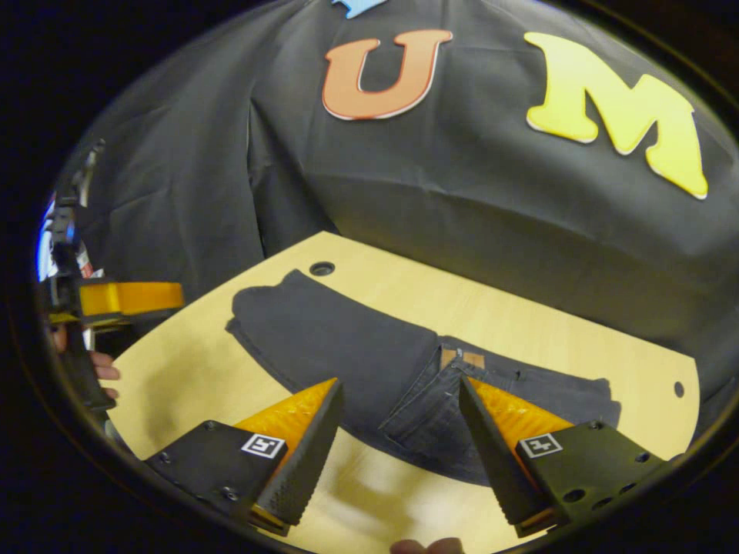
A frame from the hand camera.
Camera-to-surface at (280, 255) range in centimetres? About 59.1 centimetres.
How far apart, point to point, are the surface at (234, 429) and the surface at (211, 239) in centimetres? Looks like 80.9 centimetres.
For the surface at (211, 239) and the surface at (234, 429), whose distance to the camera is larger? the surface at (211, 239)
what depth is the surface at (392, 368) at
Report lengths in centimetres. About 28.5 centimetres from the camera.
